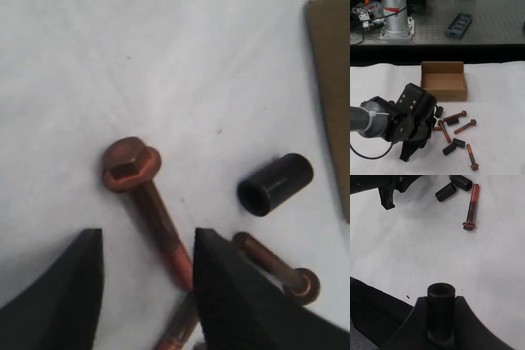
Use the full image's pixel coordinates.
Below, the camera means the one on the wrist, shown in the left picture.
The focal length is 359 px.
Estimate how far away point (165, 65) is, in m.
0.12
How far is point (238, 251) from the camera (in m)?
0.15
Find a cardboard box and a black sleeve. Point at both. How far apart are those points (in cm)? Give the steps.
Cardboard box: at (349, 109), depth: about 16.2 cm
Black sleeve: at (275, 184), depth: about 14.5 cm
Gap across the image: about 5.0 cm
Depth gap = 16.2 - 14.5 = 1.7 cm
Total distance = sqrt(gap across the image^2 + depth gap^2) = sqrt(5.0^2 + 1.7^2) = 5.3 cm
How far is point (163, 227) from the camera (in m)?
0.12
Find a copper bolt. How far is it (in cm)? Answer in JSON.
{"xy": [143, 179], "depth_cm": 10.4}
